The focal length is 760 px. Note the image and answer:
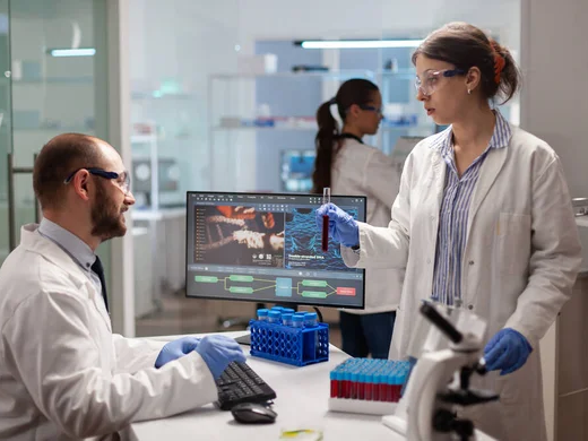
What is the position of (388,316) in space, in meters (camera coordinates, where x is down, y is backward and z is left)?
(0.41, -3.25, -0.41)

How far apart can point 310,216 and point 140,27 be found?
189 inches

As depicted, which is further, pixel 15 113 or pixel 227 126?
pixel 227 126

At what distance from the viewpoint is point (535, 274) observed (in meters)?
1.92

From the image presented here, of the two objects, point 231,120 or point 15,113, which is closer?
point 15,113

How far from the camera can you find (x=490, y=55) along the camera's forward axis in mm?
2000

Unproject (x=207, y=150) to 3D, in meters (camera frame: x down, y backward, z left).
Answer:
(-0.59, -6.48, 0.74)

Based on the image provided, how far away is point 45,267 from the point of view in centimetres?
164

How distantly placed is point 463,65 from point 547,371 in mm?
1738

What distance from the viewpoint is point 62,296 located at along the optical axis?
5.21 feet

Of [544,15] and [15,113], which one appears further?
[544,15]

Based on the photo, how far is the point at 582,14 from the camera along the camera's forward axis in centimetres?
395

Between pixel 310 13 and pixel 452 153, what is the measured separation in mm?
6275

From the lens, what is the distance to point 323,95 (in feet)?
27.1

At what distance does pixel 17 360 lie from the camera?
1.57 metres

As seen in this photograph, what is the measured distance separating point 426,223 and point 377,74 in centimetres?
422

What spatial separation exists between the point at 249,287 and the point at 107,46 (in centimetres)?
198

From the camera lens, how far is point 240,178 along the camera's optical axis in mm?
8072

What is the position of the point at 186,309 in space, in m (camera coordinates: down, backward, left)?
(0.66, -5.67, 0.81)

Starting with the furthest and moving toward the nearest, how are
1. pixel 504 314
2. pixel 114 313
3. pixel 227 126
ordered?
pixel 227 126, pixel 114 313, pixel 504 314

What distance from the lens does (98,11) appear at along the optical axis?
3.74m

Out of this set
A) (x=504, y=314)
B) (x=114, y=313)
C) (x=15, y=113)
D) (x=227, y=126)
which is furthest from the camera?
(x=227, y=126)

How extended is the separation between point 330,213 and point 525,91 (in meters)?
2.34
